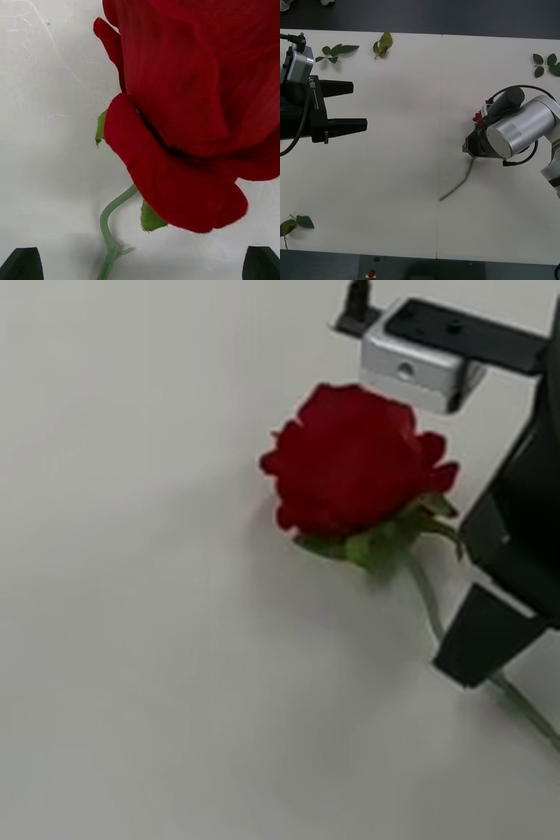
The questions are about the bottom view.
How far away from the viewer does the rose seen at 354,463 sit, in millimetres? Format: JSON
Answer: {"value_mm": 486}
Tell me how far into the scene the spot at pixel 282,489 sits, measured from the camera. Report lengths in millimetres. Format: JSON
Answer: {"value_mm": 500}
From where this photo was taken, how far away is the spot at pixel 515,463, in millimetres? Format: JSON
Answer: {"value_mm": 390}
